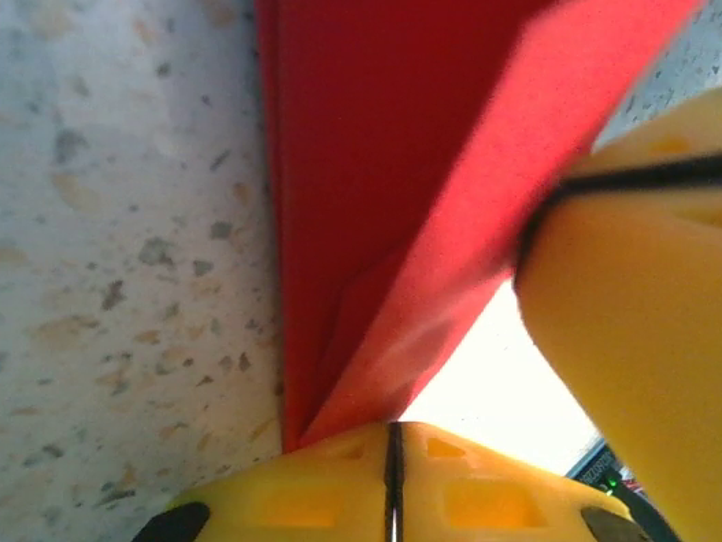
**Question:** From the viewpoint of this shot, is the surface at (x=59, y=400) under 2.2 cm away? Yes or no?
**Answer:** No

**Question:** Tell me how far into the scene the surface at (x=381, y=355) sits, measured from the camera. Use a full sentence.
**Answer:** From where the picture was taken, the surface at (x=381, y=355) is about 6.9 cm away.

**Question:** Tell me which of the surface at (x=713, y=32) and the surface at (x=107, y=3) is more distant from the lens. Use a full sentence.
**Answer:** Looking at the surface at (x=713, y=32) and the surface at (x=107, y=3), the one further back is the surface at (x=713, y=32).

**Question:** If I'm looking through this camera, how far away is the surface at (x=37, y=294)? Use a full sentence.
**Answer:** Looking through the camera, the surface at (x=37, y=294) is about 4.1 cm away.

